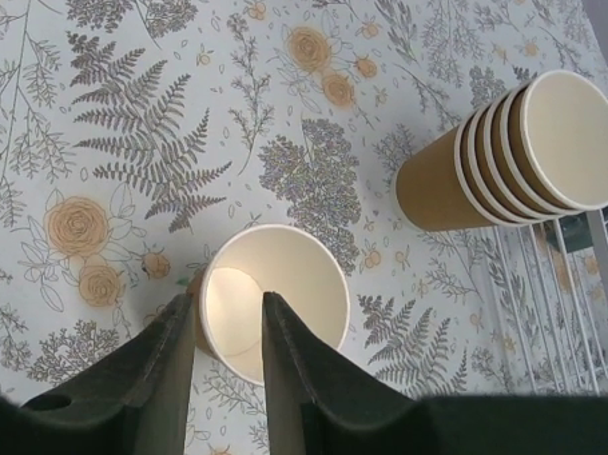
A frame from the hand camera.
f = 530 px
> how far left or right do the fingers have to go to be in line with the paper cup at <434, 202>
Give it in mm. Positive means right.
149
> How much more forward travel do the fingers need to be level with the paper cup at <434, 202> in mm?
185
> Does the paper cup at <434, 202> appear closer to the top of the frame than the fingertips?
yes
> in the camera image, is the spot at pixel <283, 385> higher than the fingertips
no
